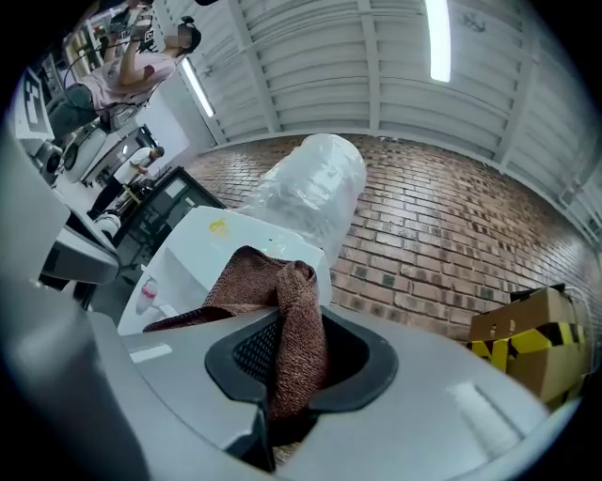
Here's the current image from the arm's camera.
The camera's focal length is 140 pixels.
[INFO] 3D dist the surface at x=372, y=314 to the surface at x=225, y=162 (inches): 86
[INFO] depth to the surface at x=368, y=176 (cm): 83
